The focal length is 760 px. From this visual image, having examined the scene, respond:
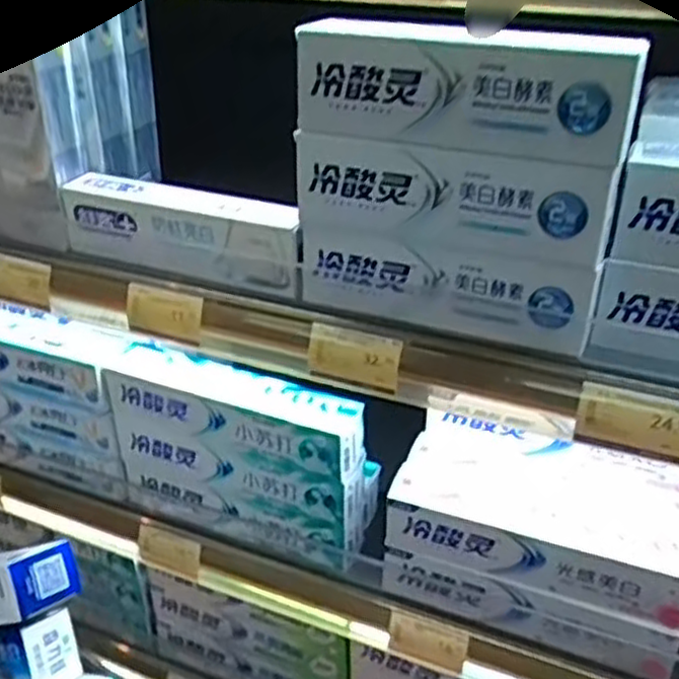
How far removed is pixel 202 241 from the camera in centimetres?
55.3

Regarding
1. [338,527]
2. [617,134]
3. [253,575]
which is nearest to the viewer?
[617,134]

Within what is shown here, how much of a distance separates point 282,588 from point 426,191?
0.410 m

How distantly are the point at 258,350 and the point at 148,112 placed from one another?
0.810 feet

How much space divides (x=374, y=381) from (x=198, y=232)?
16.8 centimetres

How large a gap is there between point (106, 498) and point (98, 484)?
0.015 metres

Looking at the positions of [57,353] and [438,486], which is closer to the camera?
[438,486]

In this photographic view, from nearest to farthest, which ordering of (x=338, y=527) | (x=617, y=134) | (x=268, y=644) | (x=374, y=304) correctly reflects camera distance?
(x=617, y=134)
(x=374, y=304)
(x=338, y=527)
(x=268, y=644)

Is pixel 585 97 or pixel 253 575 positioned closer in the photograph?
pixel 585 97

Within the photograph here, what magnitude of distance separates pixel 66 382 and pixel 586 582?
0.469 meters

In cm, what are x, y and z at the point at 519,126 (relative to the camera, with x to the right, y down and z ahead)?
(9.8, -11.6, 41.5)

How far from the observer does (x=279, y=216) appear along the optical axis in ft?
1.736

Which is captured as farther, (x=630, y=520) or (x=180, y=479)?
(x=180, y=479)

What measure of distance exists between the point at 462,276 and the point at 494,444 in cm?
21.1

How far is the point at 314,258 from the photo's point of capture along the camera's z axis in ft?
1.698

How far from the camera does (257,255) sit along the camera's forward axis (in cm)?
53.4

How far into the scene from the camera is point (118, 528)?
0.756m

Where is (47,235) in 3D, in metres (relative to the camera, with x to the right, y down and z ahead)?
(-0.235, -0.083, 0.613)

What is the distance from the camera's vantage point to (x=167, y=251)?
571 millimetres

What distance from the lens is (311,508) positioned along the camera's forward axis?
63.9 centimetres

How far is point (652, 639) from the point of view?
1.840 feet

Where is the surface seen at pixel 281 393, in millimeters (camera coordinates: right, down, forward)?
(-48, 44, 624)

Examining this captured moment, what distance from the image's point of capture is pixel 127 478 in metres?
0.730
